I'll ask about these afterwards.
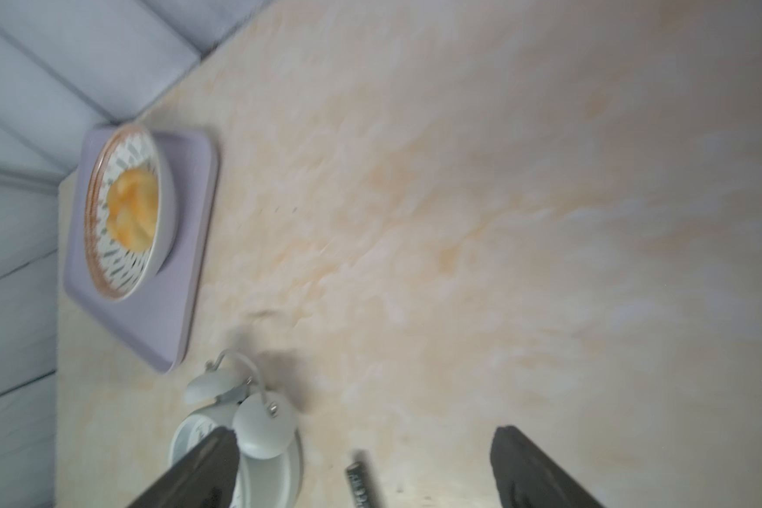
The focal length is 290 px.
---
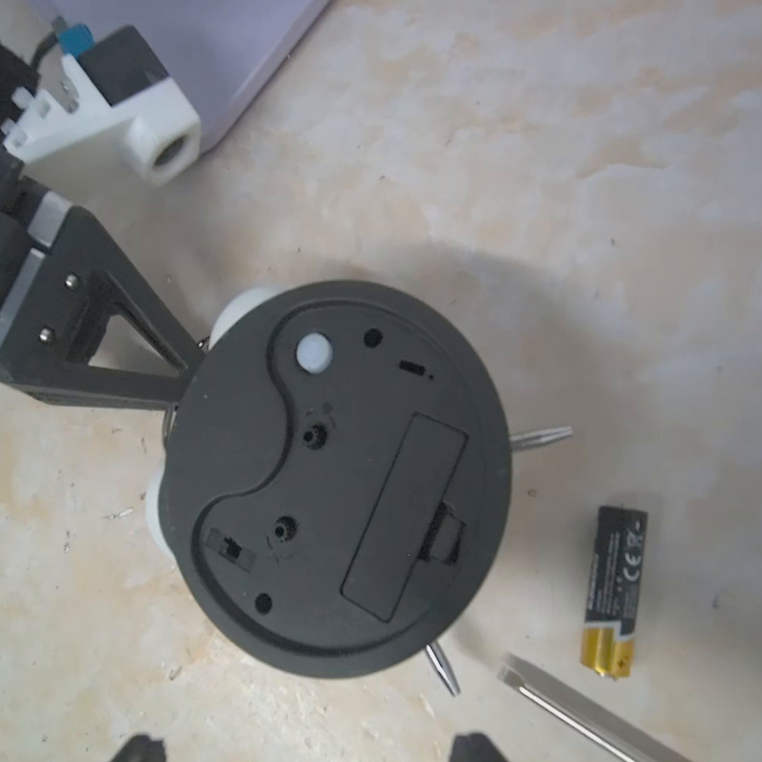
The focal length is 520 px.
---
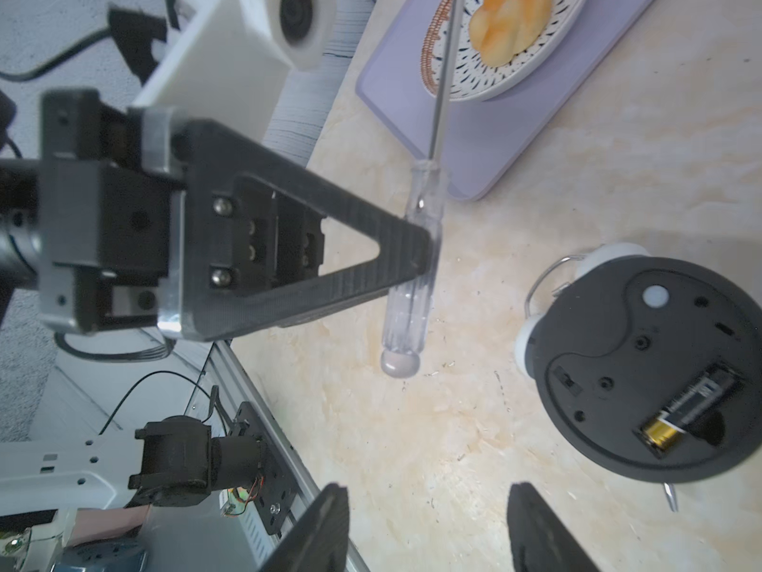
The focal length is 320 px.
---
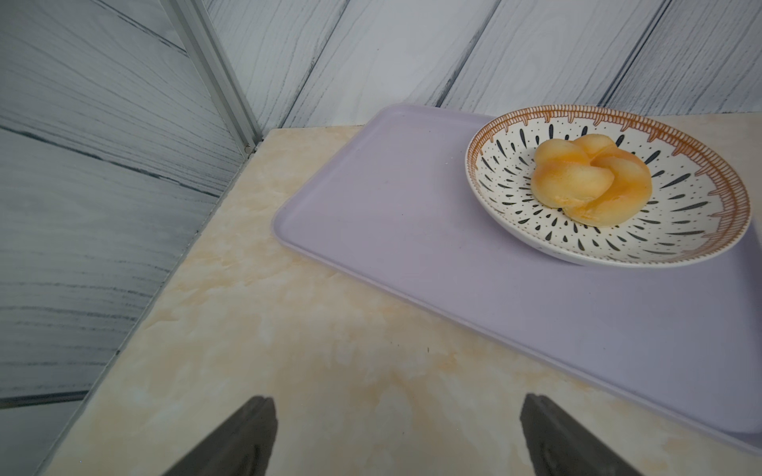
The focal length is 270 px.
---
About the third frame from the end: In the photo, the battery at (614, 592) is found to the right of the gripper.
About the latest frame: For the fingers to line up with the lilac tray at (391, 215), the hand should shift 0.4 cm right.
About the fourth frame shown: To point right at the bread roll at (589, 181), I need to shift 15.5 cm right and 3.9 cm up.
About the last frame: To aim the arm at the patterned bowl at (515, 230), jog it 9.1 cm right and 1.2 cm up.
